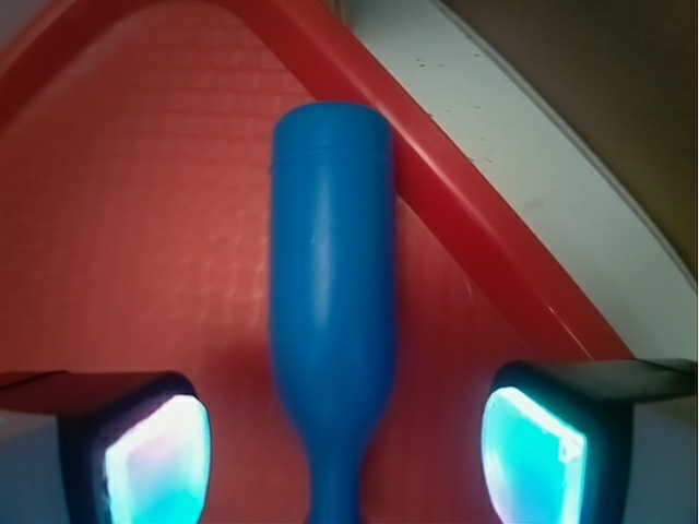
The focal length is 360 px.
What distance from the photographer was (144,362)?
112 mm
